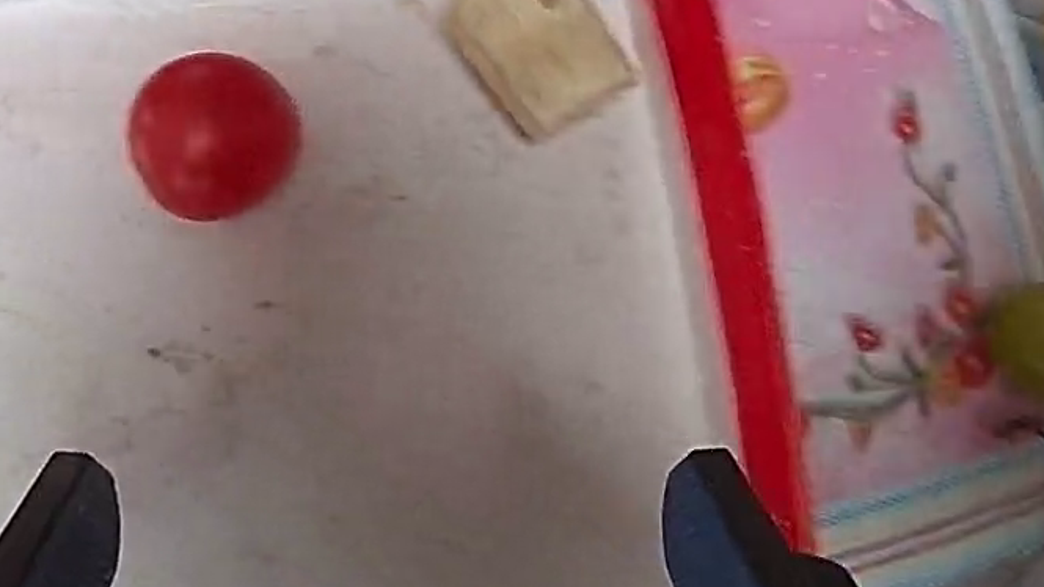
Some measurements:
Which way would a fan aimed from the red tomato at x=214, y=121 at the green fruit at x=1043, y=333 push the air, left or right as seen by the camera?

right

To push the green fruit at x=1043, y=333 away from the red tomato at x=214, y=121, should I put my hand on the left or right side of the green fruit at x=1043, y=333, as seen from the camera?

left

